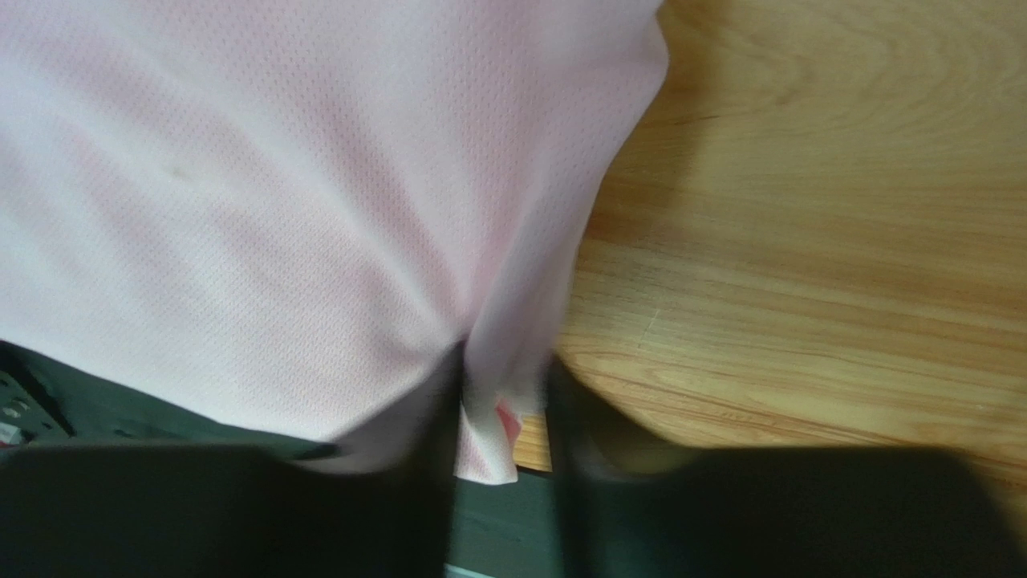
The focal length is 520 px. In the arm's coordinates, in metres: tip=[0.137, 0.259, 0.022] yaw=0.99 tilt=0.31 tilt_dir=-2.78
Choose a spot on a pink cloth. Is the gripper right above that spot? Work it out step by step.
Pink cloth: at (301, 169)
Going straight down, the gripper lands at: (504, 346)
Gap right in the image: about -0.052 m
Gap up in the image: about 0.050 m
Image right, in the arm's axes = (cos(yaw), sin(yaw)) = (cos(0.99), sin(0.99)) = (0.549, 0.836)
Image up, in the arm's axes = (-sin(yaw), cos(yaw)) = (-0.836, 0.549)
Move = gap right * image right + gap up * image up = -0.052 * (0.549, 0.836) + 0.050 * (-0.836, 0.549) = (-0.070, -0.016) m
Goal = tip + move = (0.137, 0.259) + (-0.070, -0.016) = (0.067, 0.243) m
Length of the move = sqrt((-0.070)^2 + (-0.016)^2) = 0.072 m
Lined up (within 0.02 m)? 0.072 >= 0.02, so no
